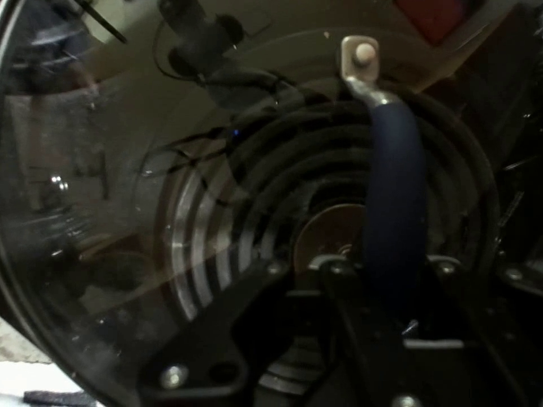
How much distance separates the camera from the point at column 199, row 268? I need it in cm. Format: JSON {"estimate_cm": 22.1}
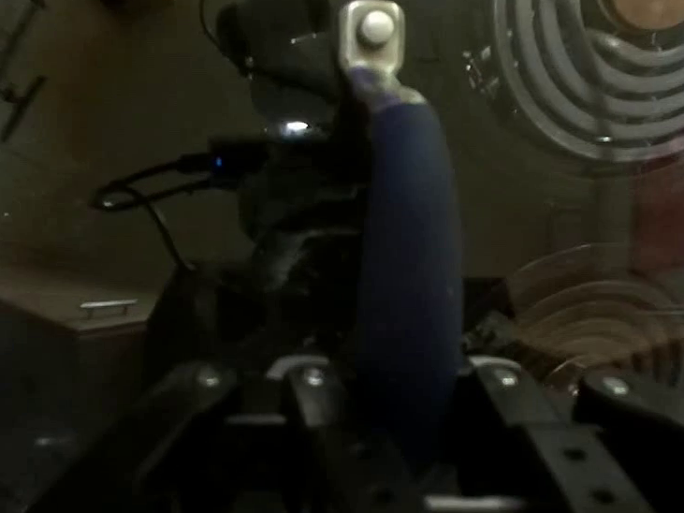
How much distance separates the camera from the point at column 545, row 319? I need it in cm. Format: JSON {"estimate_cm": 40.1}
